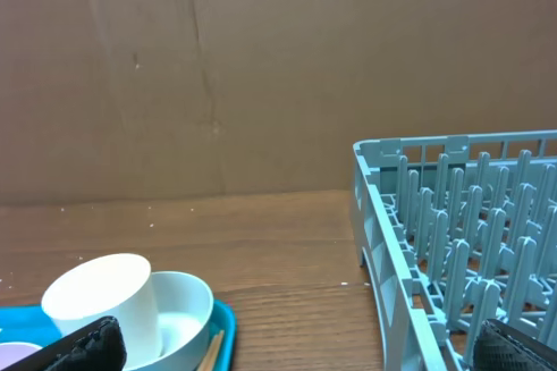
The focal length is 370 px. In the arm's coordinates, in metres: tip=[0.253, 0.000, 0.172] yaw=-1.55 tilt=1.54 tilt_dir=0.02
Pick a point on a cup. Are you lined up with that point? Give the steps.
Cup: at (104, 288)
Spot straight below the gripper: below the image
Error right in the image ≈ -0.152 m
Error up in the image ≈ 0.146 m
Image right, in the arm's axes = (cos(yaw), sin(yaw)) = (cos(-1.55), sin(-1.55)) = (0.021, -1.000)
Image up, in the arm's axes = (-sin(yaw), cos(yaw)) = (1.000, 0.021)
Move = error right · image right + error up · image up = -0.152 · (0.021, -1.000) + 0.146 · (1.000, 0.021) = (0.143, 0.155) m
Goal = tip + move = (0.253, 0.000) + (0.143, 0.155) = (0.396, 0.155) m
Length of the move = √(0.143² + 0.155²) = 0.211 m
Lined up (within 0.02 m)? 0.211 ≥ 0.02, so no
